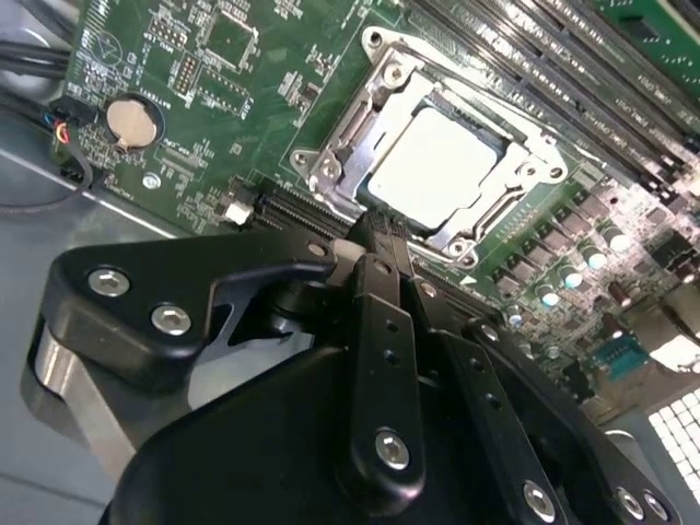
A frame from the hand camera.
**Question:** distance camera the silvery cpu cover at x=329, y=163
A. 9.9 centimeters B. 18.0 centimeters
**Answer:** B. 18.0 centimeters

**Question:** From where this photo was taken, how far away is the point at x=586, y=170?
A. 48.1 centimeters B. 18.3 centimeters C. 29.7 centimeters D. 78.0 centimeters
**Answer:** B. 18.3 centimeters

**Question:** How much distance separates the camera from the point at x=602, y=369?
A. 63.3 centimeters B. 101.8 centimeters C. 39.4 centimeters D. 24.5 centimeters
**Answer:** D. 24.5 centimeters

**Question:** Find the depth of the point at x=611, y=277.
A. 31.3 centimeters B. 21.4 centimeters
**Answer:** B. 21.4 centimeters

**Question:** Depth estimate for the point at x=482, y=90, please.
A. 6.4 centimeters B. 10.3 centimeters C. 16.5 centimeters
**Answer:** C. 16.5 centimeters

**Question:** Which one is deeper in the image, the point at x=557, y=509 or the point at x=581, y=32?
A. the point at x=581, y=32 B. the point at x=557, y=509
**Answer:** A. the point at x=581, y=32

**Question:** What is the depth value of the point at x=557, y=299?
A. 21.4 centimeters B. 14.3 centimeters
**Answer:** A. 21.4 centimeters

